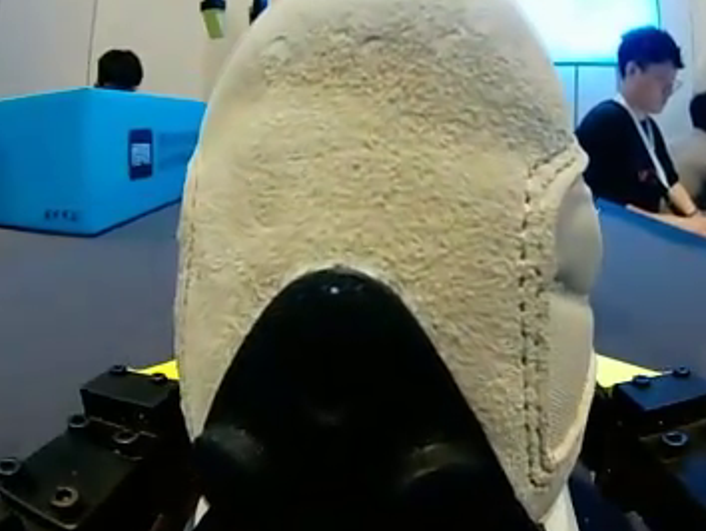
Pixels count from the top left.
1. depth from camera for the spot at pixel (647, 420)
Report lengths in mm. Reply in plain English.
Its depth is about 61 mm.
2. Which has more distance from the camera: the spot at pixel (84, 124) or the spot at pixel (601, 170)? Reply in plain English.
The spot at pixel (601, 170), it's more distant.
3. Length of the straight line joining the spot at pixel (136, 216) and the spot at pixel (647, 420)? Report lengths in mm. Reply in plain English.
I get 488 mm.
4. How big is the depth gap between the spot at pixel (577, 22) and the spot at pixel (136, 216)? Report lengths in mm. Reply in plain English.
It's 944 mm farther away.
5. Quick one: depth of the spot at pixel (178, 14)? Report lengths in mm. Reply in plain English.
About 2252 mm from the camera.
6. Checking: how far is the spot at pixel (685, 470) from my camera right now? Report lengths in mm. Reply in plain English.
Roughly 47 mm.
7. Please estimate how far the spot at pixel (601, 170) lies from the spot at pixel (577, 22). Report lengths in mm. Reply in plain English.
approx 809 mm
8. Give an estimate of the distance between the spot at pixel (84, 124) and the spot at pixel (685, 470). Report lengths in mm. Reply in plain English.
Around 440 mm, point to point.
